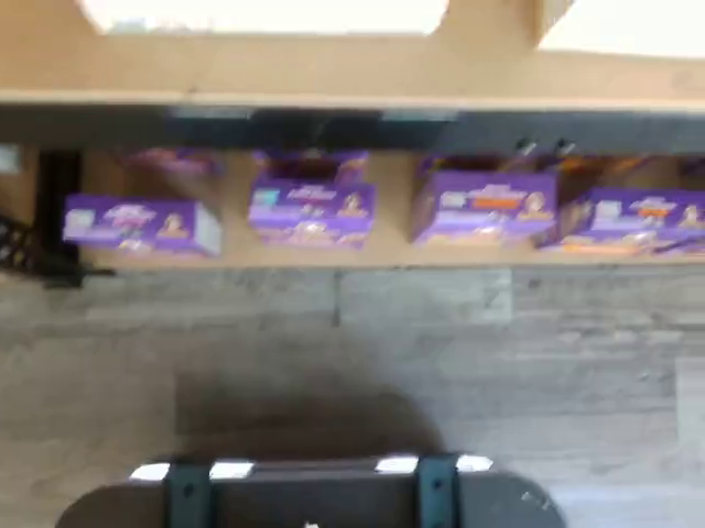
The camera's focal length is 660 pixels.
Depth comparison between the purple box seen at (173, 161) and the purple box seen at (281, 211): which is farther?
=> purple box seen at (173, 161)
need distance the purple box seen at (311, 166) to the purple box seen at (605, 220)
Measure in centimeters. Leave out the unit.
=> 36.8
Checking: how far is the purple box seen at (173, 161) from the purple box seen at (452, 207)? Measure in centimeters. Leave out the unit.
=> 38.3
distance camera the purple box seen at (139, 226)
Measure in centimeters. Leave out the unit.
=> 73.9
